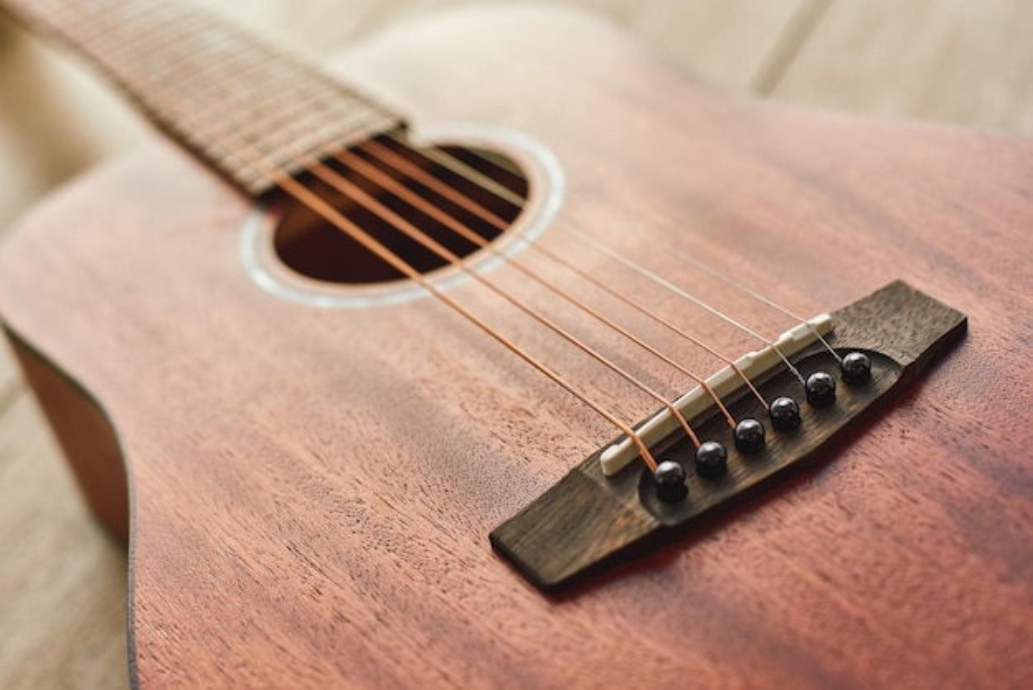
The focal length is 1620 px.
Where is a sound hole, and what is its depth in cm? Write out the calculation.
Location: (383, 184)
Edge pixels: (274, 246), (525, 177)
Size in the image = sqrt((525 - 274)^2 + (246 - 177)^2) = 260 px
Physical size ≈ 9.3 cm
Distance from the camera = focal length * physical size / size in the image = 1620 * 9.3 / 260 = 57.9 cm
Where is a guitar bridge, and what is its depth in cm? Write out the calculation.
Location: (629, 486)
Edge pixels: (517, 565), (956, 311)
Size in the image = sqrt((956 - 517)^2 + (565 - 311)^2) = 507 px
Physical size ≈ 13.3 cm
Distance from the camera = focal length * physical size / size in the image = 1620 * 13.3 / 507 = 42.5 cm
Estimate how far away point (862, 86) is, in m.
0.637
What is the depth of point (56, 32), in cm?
64.7
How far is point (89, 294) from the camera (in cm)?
53.9
